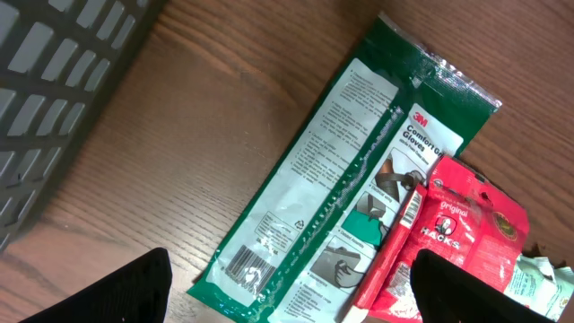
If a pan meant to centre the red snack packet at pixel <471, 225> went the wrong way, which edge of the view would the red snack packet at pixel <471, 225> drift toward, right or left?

Right

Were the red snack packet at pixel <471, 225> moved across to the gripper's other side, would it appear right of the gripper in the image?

No

